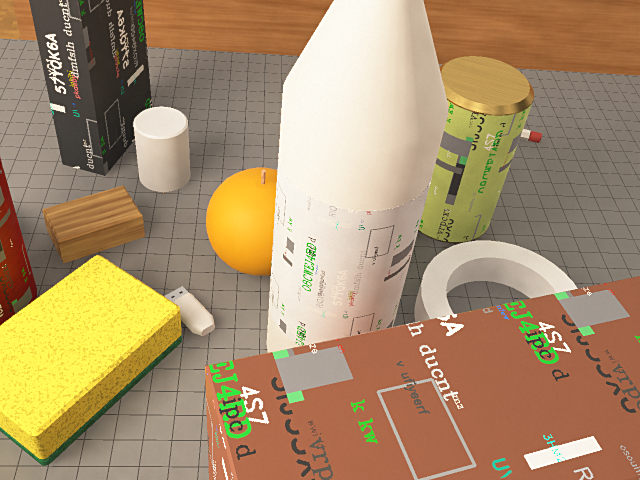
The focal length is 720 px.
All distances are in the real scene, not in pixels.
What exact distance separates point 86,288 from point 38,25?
18.1cm

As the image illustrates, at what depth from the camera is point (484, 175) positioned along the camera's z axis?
48.7cm

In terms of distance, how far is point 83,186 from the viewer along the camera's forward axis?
544 millimetres

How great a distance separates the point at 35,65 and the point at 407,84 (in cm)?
46.8

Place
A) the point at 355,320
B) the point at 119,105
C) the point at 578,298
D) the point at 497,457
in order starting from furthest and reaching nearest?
1. the point at 119,105
2. the point at 355,320
3. the point at 578,298
4. the point at 497,457

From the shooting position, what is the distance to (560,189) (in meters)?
0.594

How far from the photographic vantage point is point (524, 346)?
205 millimetres

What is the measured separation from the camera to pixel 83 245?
1.593 feet

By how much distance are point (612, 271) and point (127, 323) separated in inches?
13.61

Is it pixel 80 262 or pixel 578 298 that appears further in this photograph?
pixel 80 262

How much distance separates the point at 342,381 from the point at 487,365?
4.1cm

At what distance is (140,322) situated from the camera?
418 millimetres

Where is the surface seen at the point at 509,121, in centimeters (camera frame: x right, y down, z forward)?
(12.0, -7.5, 45.8)

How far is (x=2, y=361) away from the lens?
39.1 centimetres

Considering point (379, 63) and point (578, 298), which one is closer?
point (578, 298)

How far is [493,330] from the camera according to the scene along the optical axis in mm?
208

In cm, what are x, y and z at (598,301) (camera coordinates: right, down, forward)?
(8.5, 1.9, 22.0)
